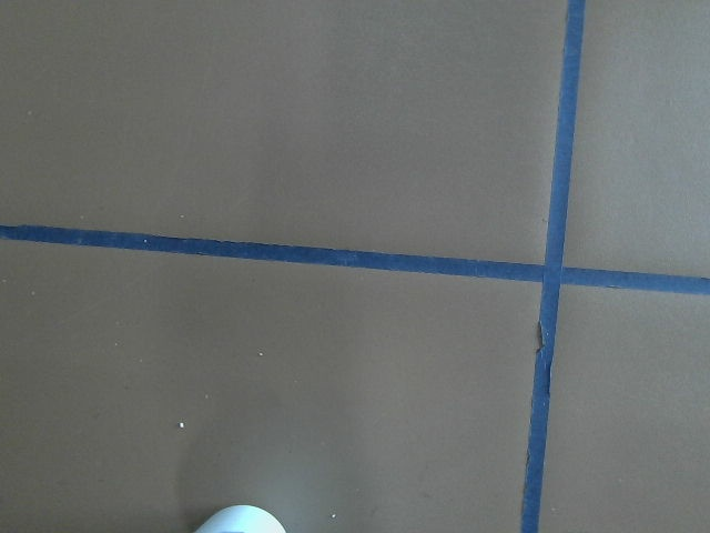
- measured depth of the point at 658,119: 29.9 centimetres
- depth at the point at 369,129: 30.7 centimetres
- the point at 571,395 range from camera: 30.4 centimetres
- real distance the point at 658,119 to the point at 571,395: 17.0 centimetres
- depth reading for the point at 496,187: 30.4 centimetres
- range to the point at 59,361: 31.9 centimetres
